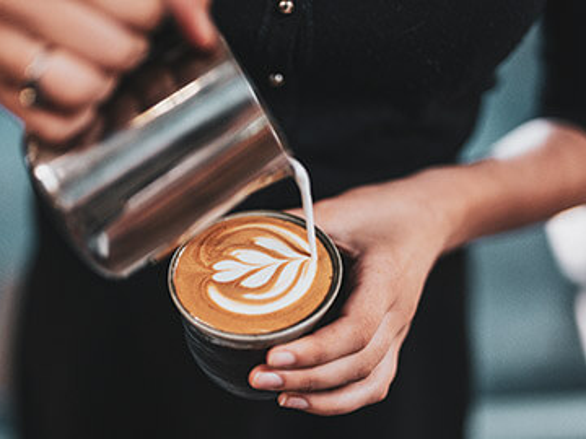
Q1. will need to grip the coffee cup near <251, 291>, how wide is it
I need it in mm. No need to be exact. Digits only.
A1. 80

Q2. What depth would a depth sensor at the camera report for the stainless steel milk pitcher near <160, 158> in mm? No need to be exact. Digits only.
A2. 440

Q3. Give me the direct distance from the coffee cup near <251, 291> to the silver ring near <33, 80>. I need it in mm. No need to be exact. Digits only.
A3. 186

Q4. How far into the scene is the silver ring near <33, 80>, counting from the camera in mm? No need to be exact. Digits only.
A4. 393

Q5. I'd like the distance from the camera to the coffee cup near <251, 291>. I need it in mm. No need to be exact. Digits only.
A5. 528

